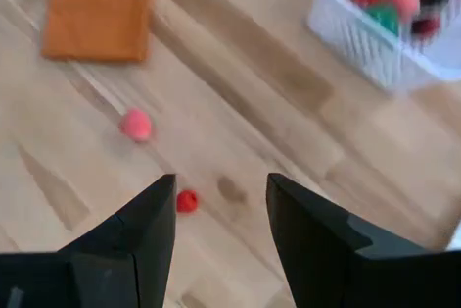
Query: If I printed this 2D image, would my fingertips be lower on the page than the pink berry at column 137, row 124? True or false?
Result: true
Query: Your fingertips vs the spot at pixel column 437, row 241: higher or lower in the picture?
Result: higher
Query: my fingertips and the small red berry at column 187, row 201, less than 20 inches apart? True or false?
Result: true
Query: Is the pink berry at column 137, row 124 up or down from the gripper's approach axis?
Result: down
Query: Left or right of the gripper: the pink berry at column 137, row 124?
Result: left
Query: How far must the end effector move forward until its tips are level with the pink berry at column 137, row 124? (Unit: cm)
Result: ~20.5 centimetres
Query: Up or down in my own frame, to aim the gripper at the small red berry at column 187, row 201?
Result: down
